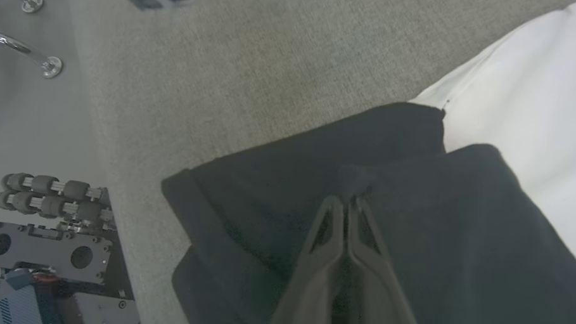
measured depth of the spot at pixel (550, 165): 0.139 metres
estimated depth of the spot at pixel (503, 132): 0.146 metres
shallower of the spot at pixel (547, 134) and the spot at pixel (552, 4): The spot at pixel (547, 134)
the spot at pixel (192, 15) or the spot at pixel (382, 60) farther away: The spot at pixel (192, 15)
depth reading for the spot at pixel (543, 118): 0.144 metres
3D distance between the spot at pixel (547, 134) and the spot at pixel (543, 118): 0.009 metres
